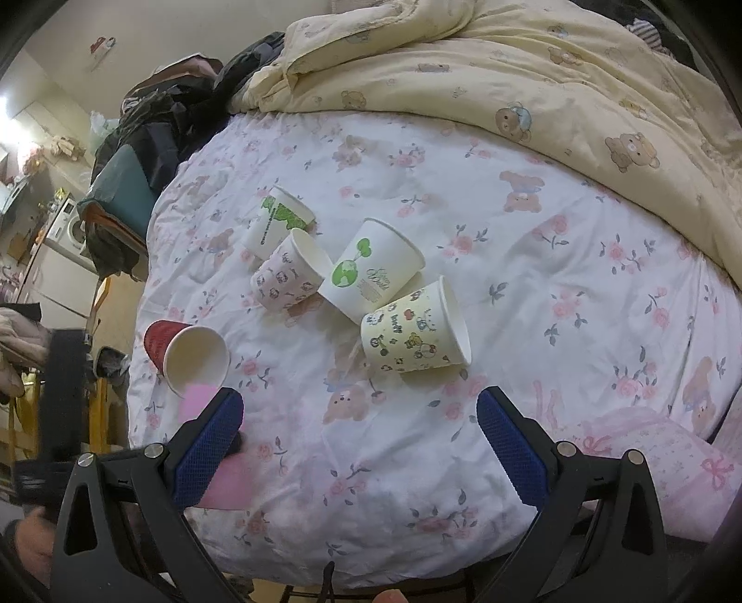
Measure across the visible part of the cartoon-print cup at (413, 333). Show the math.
Physical size ≈ 5.5 cm
Opposite edges: (399, 299), (427, 368)
Size in pixels = sqrt((427 - 399)^2 + (368 - 299)^2) = 74 px
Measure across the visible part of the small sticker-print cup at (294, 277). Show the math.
Physical size ≈ 5.6 cm
Opposite edges: (270, 256), (312, 293)
Size in pixels = sqrt((312 - 270)^2 + (293 - 256)^2) = 56 px
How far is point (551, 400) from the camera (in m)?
0.173
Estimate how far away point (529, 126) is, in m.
0.242
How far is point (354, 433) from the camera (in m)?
0.226
